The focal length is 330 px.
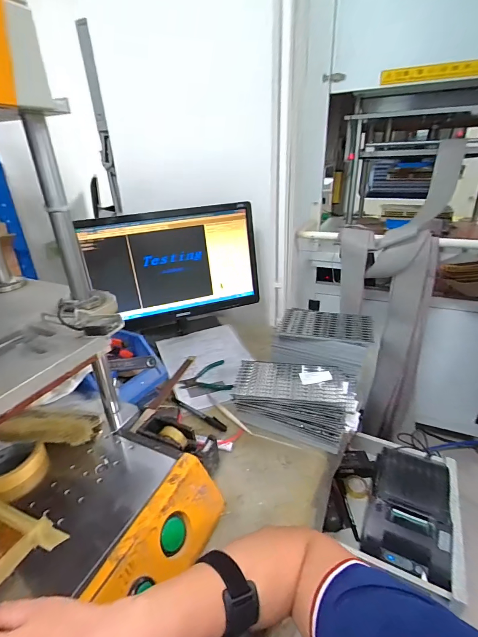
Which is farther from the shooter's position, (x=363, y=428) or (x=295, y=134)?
(x=363, y=428)

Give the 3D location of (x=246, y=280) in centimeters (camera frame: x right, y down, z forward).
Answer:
(2.0, -10.4, 90.1)

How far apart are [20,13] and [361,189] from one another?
1673mm

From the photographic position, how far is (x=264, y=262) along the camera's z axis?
0.98 metres

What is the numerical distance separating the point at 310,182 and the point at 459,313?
2.237 ft

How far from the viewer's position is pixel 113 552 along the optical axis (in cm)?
36.1

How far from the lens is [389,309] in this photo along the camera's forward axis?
1043 millimetres

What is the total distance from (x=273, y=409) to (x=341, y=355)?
0.565 ft

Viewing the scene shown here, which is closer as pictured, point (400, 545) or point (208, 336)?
point (400, 545)

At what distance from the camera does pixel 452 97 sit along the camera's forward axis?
1.25m

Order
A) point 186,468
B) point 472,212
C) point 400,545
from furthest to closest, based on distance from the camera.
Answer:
point 472,212 → point 400,545 → point 186,468

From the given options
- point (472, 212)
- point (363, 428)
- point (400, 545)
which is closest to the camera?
point (400, 545)

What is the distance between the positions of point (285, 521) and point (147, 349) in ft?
1.41

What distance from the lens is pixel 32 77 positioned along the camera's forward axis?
31.2cm

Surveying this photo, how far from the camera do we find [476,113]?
5.133 feet

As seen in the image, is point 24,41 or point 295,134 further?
point 295,134

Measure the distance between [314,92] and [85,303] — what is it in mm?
1057

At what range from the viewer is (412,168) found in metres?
1.35

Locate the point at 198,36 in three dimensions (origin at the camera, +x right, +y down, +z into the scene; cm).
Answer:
(-10.7, -74.0, 87.1)

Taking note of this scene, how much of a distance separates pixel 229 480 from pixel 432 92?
153.9cm

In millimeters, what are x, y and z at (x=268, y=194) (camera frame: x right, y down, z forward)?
(80, -339, 901)

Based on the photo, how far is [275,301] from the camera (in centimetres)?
105.8

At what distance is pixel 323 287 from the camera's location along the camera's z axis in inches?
53.17
